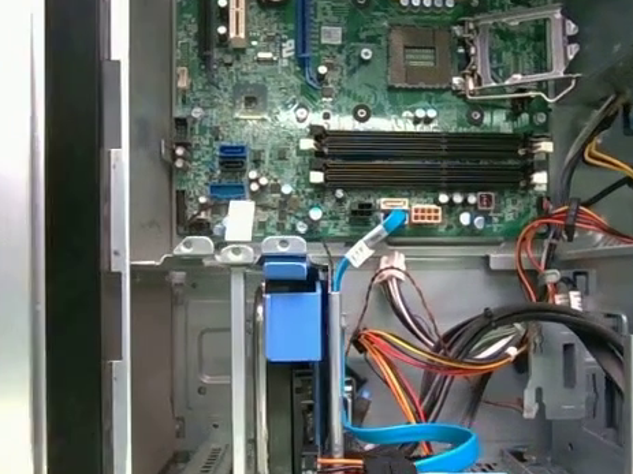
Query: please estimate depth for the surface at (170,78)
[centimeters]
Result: 35.2 cm, roughly.
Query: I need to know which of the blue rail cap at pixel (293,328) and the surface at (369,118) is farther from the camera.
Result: The surface at (369,118), I'd say.
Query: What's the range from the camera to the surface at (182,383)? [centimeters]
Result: Roughly 35.4 cm.
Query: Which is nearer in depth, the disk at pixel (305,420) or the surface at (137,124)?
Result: That would be the disk at pixel (305,420).
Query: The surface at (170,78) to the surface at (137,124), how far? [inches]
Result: The distance is about 3.1 in.
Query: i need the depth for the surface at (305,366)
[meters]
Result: Looks like 0.208 m.
